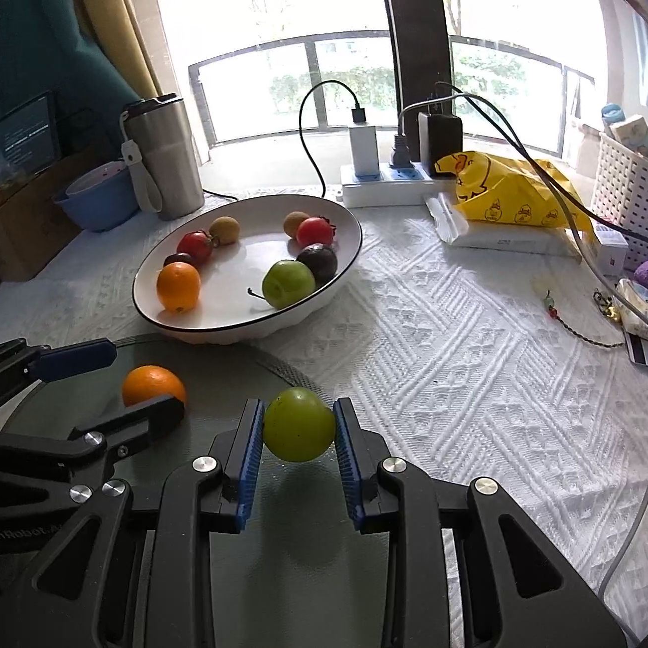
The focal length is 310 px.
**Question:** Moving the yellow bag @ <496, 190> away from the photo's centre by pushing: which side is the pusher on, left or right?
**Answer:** left

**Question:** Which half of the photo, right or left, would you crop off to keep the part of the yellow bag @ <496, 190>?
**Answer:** left

